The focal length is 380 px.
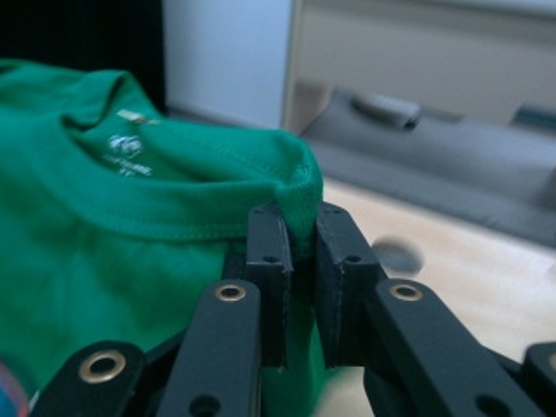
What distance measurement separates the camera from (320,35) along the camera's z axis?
1.325 meters

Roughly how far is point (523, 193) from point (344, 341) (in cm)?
167.3

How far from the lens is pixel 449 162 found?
161.7 cm

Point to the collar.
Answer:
[157,209]

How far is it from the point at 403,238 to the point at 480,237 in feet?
0.271

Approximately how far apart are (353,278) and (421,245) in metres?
0.327

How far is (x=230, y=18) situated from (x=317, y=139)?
0.610 meters

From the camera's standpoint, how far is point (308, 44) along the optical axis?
1.357 m

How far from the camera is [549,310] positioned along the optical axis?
0.328m

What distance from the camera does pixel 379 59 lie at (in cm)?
128.8

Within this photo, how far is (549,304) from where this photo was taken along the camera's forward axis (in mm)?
333

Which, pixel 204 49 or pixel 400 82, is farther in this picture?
pixel 204 49

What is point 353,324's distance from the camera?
0.261 feet

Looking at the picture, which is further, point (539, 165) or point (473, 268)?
point (539, 165)

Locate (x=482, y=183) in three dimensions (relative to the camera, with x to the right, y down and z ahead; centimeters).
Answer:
(79.8, -9.9, 150.9)

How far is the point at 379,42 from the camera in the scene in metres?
1.259

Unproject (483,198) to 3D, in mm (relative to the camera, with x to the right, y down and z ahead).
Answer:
(761, -36, 1427)

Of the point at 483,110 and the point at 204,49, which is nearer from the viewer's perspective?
the point at 483,110
